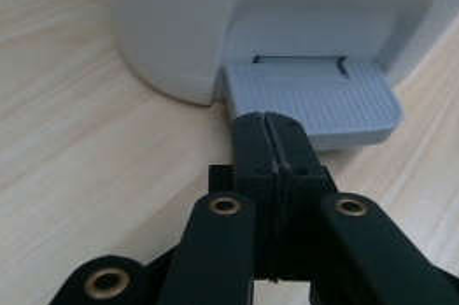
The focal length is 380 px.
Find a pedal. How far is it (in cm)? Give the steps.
Location: (309, 97)
Endpoints: (228, 103), (398, 103)
Apparent size = 398 - 228 = 170 px
True size ≈ 7.1 cm
Depth = focal length * true size / apparent size = 380 * 7.1 / 170 = 15.9 cm
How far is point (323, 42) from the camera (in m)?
0.157
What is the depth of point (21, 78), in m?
0.175
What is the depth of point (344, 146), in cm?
14.9
